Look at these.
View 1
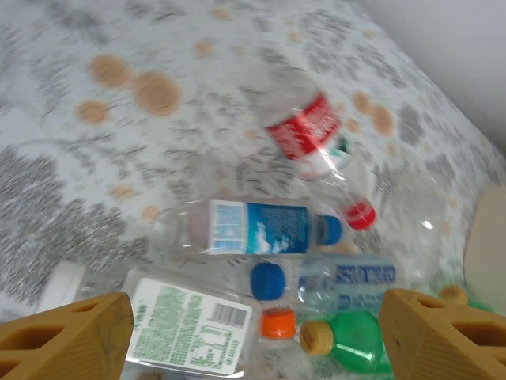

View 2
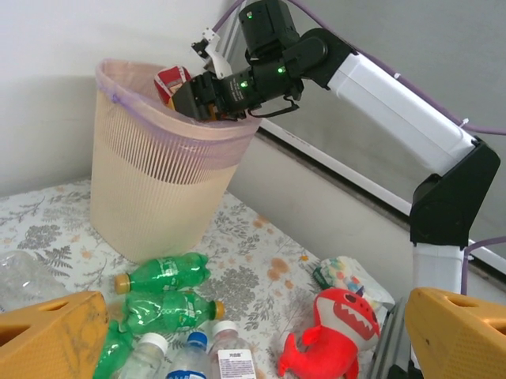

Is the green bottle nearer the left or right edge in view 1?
Right

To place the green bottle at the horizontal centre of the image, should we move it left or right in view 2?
Right

